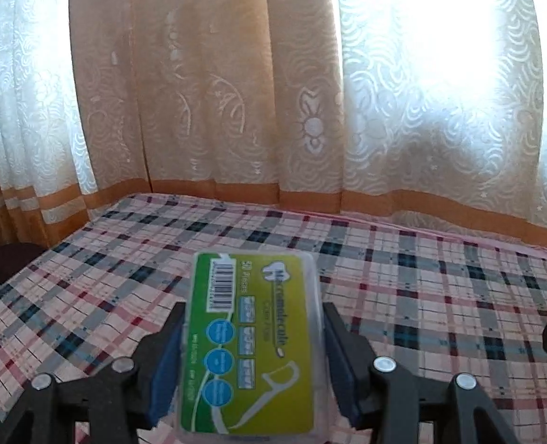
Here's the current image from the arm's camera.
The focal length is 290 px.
**camera to the spot at pixel (210, 51) distance pls
Reply in plain English.**
Maybe 324 mm.

**Depth reading at the plaid bed sheet seen at (404, 291)? Reply in plain English.**
241 mm, roughly.

**how far between the spot at pixel (153, 61) and the spot at pixel (51, 268)
Reply in plain English.**
About 316 mm, straight-line.

